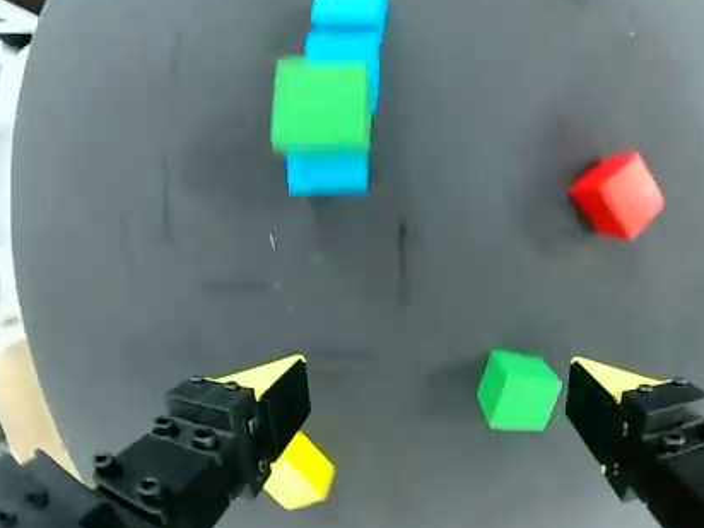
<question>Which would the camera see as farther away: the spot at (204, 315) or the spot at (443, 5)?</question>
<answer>the spot at (204, 315)</answer>
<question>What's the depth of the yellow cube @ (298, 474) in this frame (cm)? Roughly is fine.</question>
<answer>17 cm</answer>
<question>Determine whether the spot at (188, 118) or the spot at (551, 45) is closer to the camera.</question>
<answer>the spot at (551, 45)</answer>
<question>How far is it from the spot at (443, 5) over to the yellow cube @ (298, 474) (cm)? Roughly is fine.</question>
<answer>26 cm</answer>
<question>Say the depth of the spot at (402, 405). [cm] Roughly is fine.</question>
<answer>18 cm</answer>
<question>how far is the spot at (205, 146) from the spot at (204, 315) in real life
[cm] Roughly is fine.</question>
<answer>9 cm</answer>
